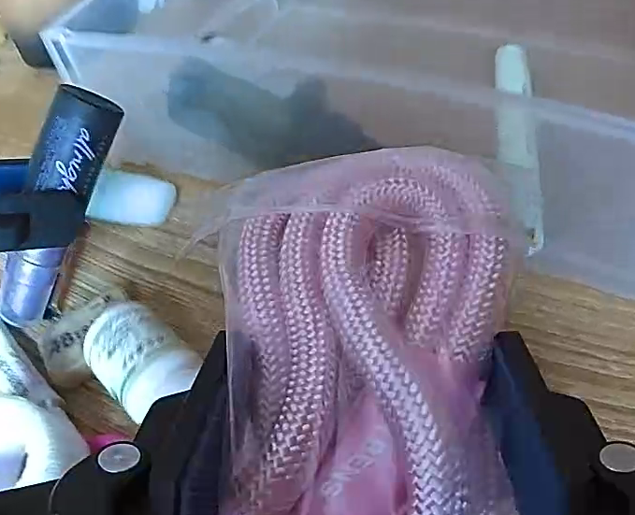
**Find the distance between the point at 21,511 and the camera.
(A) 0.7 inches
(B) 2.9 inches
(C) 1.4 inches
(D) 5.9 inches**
B

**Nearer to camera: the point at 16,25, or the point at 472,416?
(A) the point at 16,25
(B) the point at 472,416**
B

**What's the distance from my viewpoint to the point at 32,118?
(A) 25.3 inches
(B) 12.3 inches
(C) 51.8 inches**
B

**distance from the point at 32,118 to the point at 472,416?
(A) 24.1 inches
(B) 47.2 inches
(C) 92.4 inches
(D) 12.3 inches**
D

